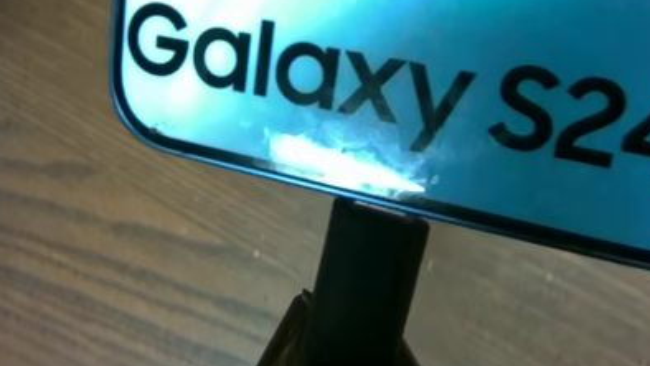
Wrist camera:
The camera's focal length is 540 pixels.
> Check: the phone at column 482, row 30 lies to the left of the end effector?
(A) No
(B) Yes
(A)
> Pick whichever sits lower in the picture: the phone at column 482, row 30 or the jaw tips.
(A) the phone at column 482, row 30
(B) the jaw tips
(B)
